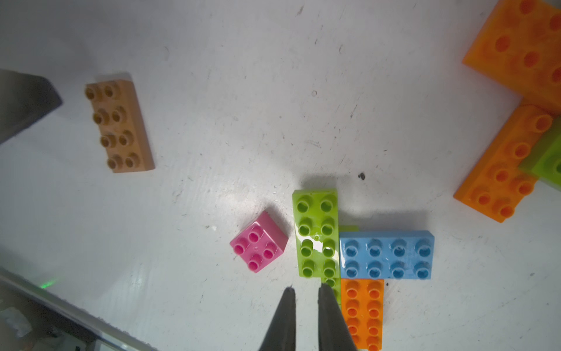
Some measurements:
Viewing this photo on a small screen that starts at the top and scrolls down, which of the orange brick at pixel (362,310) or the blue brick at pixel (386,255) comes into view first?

The blue brick

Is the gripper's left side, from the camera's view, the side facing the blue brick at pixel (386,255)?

No

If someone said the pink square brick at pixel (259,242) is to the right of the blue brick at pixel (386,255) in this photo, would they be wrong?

Yes

